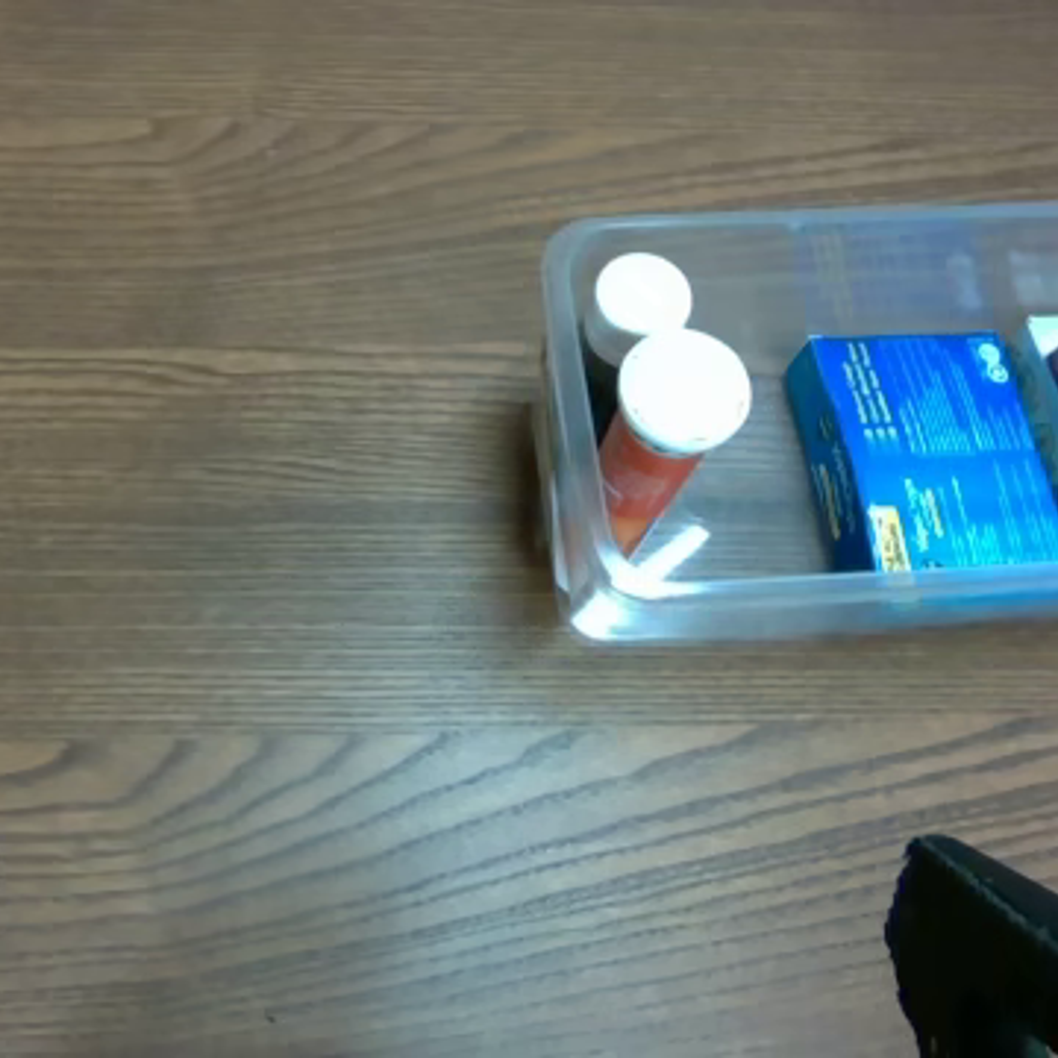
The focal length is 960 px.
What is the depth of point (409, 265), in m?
0.42
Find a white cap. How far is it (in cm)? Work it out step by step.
Pixel: (680, 371)
Edge pixels: (618, 392), (750, 392)
Size in the image = 750 - 618 = 132 px
Real size: about 3.4 cm
Distance = focal length * real size / size in the image = 960 * 3.4 / 132 = 24.7 cm
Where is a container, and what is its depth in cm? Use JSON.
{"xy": [947, 268], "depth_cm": 35.2}
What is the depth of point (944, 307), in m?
0.38
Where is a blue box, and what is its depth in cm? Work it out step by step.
Pixel: (930, 474)
Edge pixels: (807, 456), (1036, 446)
Size in the image = sqrt((1036 - 807)^2 + (456 - 446)^2) = 229 px
Real size: about 8.6 cm
Distance = focal length * real size / size in the image = 960 * 8.6 / 229 = 36.1 cm
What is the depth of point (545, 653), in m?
0.36
